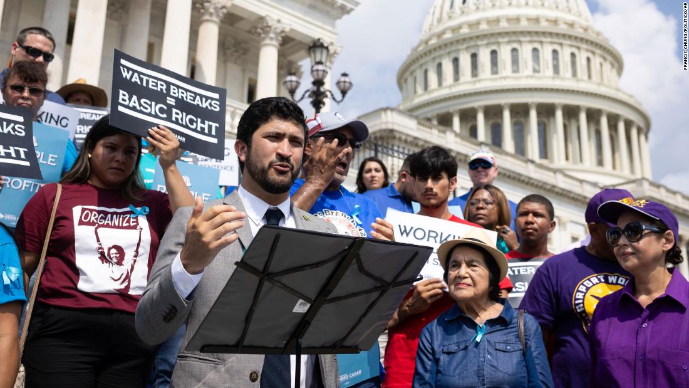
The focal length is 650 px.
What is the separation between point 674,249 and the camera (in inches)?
168

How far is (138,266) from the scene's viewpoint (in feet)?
13.2

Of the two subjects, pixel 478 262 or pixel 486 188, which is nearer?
pixel 478 262

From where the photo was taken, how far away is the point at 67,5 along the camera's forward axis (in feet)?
72.2

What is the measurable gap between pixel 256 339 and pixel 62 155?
363cm

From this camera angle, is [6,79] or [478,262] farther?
[6,79]

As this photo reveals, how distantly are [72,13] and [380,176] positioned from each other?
71.0 feet

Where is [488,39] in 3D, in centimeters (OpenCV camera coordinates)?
(1643, -1760, 7406)

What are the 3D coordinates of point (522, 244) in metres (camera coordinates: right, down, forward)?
(1.66, 0.47, 6.09)

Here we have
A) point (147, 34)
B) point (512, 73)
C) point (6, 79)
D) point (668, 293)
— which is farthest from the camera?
point (512, 73)

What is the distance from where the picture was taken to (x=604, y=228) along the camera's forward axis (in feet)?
15.5

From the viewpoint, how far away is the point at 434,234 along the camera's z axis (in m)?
4.91

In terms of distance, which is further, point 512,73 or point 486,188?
point 512,73

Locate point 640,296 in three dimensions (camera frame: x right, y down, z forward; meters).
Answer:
(1.83, 0.63, 4.02)

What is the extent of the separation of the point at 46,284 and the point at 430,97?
72.4 metres

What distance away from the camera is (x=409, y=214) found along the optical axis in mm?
4945

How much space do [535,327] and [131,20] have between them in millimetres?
23856

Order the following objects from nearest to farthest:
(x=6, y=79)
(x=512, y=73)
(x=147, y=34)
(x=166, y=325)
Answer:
(x=166, y=325) → (x=6, y=79) → (x=147, y=34) → (x=512, y=73)

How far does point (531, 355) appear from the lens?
3863 mm

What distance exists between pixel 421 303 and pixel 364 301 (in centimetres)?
156

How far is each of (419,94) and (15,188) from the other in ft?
245

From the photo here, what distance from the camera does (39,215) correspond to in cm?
393

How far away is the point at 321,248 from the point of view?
98.3 inches
